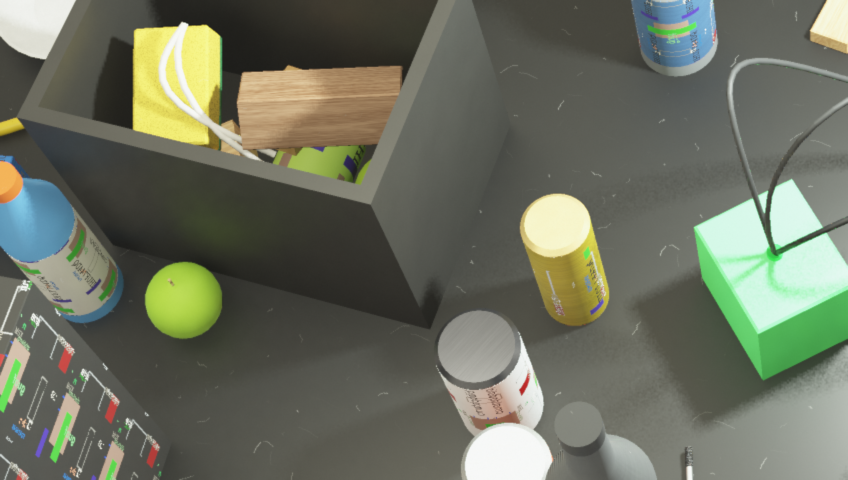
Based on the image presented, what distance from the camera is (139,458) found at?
1.52 m

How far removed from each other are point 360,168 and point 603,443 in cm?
51.8

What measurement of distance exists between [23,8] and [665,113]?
2.016 ft

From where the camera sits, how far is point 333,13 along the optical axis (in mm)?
1556

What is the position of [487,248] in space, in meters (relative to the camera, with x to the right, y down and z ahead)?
(0.053, 0.007, 1.600)

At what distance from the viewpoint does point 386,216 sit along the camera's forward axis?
4.660 ft

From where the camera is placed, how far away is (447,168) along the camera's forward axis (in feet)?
5.00

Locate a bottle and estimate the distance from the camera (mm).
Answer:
(56, 248), 1537 mm

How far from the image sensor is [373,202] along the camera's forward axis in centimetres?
138.9

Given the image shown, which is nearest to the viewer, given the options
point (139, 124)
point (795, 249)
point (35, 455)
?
point (35, 455)

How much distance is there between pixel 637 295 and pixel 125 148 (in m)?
0.42

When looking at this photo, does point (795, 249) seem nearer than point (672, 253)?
Yes

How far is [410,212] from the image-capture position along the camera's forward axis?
4.812 feet

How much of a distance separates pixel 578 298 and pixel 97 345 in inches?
16.51

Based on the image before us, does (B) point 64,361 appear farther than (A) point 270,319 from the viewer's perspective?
No

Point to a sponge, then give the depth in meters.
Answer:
[197,78], 1.531 meters

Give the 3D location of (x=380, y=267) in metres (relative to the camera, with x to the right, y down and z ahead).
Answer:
(-0.034, 0.021, 1.490)

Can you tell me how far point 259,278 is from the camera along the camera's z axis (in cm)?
161.4

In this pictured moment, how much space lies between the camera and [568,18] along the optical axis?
5.533 feet
